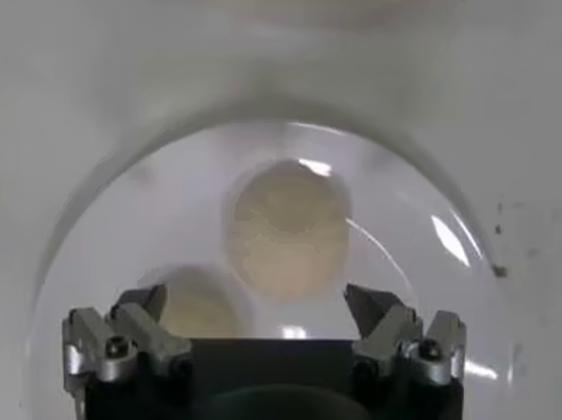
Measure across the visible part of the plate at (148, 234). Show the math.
Actual size ≈ 30.4 cm
Edges: (44, 282), (496, 282)
Apparent size = 496 - 44 = 452 px
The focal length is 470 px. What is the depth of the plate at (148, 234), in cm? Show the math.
Distance from the camera = focal length · actual size / apparent size = 470 · 30.4 / 452 = 31.6 cm
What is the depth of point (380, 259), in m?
0.332
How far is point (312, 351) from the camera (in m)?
0.157
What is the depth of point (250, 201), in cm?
32.2
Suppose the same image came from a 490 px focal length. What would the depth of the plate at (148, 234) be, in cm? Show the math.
Distance from the camera = focal length · actual size / apparent size = 490 · 30.4 / 452 = 33.0 cm
